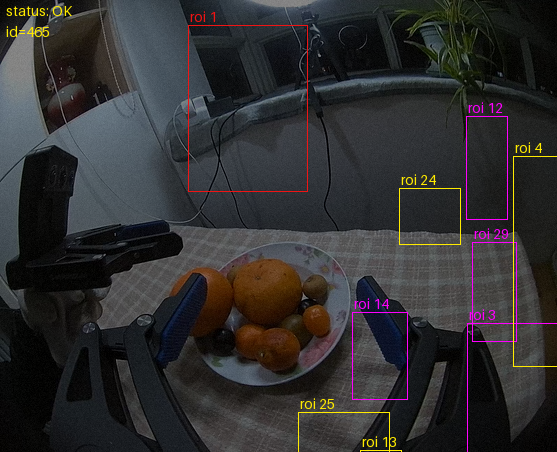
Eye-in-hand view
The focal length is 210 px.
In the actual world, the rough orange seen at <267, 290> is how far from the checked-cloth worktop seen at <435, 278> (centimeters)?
19.0
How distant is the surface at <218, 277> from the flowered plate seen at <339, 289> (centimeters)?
12.2
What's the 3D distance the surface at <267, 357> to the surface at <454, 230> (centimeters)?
46.2
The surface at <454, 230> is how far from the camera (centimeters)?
36.2
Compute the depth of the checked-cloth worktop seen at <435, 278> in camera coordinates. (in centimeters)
19.2
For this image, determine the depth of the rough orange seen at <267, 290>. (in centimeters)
18.9
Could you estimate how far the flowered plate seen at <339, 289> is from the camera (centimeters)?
20.1
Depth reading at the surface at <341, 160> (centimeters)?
39.3
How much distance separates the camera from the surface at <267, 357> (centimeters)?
14.2
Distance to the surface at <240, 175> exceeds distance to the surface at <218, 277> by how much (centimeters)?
32.4
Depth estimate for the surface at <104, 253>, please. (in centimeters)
10.6
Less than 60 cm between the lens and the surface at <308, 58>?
Yes.
